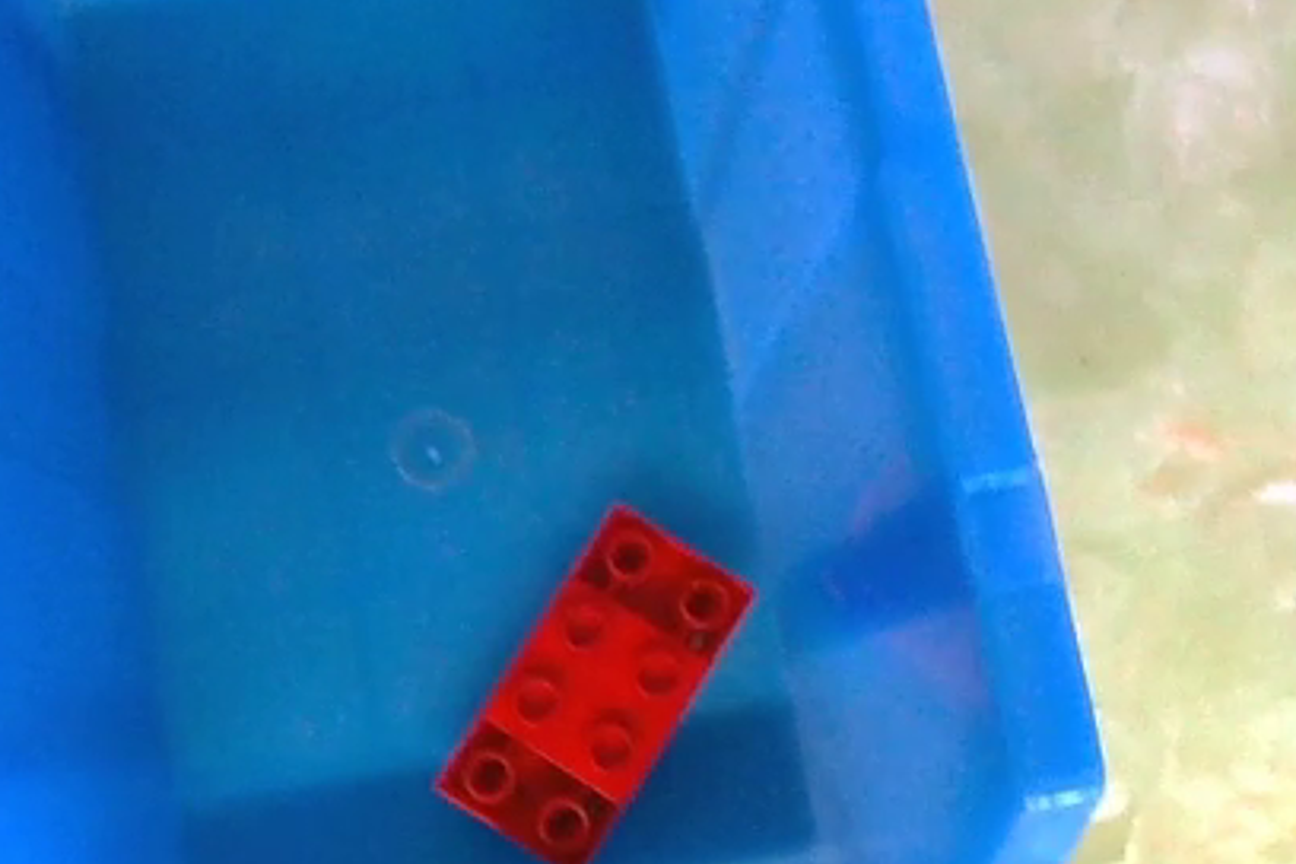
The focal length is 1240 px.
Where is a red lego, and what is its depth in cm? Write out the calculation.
Location: (595, 694)
Edges: (507, 833), (686, 551)
Size in pixels = √((686 − 507)² + (833 − 551)²) = 334 px
Physical size ≈ 6.2 cm
Distance from the camera = focal length × physical size / size in pixels = 1240 × 6.2 / 334 = 23.0 cm
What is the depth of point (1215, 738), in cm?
25.3
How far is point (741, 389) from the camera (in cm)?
25.1
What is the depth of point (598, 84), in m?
0.266
